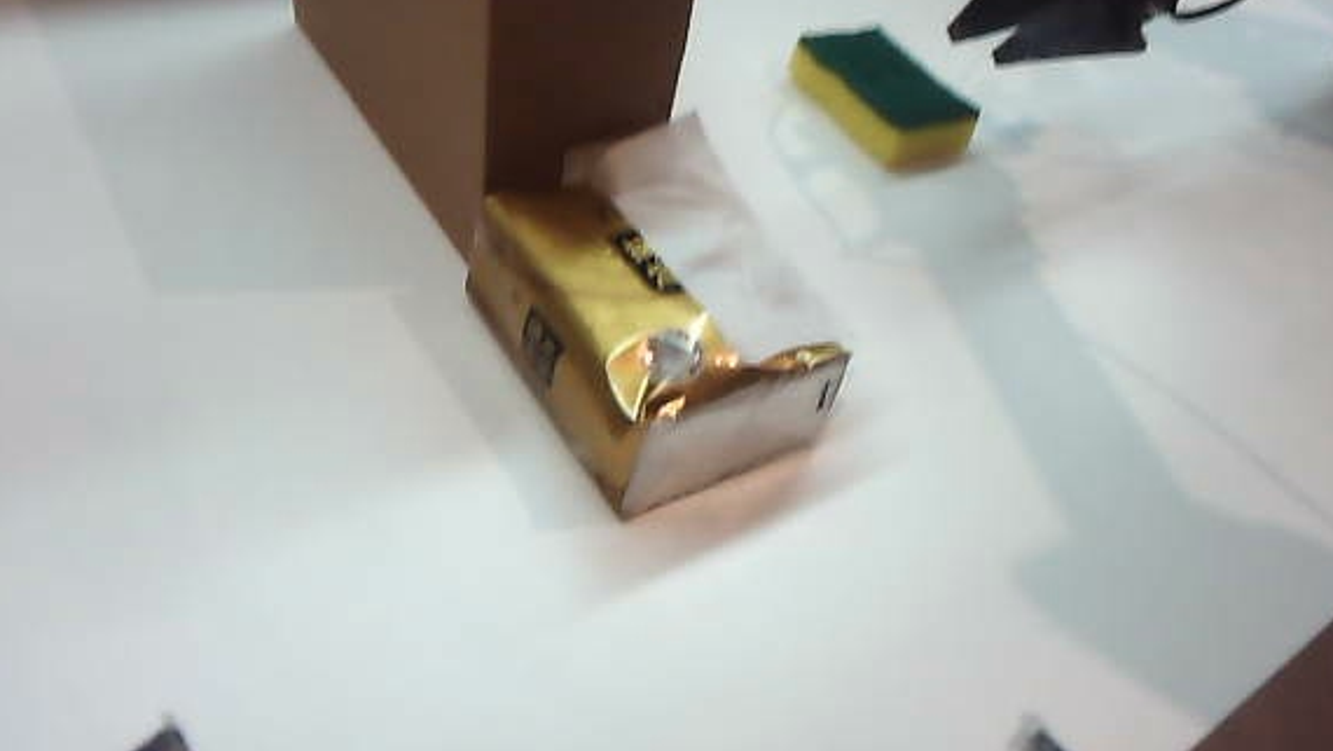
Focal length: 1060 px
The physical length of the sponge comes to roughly 11.6 cm.
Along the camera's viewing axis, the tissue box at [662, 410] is 37.3 cm out.
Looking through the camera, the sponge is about 63.4 cm away.
